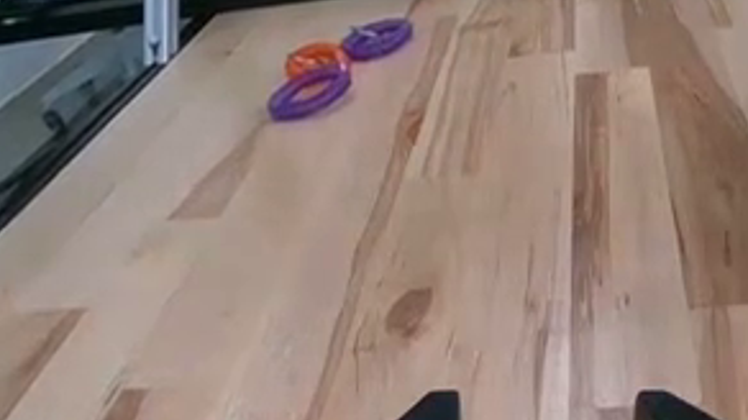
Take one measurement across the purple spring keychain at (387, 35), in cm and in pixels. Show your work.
True size ≈ 4.9 cm
Edges: (345, 50), (411, 28)
Size in the image = √((411 − 345)² + (50 − 28)²) = 70 px
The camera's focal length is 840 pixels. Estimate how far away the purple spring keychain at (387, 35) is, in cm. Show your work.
Depth = focal length × true size ÷ size in the image = 840 × 4.9 ÷ 70 = 58.8 cm
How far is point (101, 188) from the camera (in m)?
0.478
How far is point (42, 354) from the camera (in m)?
0.357
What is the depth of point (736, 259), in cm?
33.0
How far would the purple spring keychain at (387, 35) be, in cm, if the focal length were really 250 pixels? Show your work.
Depth = focal length × true size ÷ size in the image = 250 × 4.9 ÷ 70 = 17.5 cm
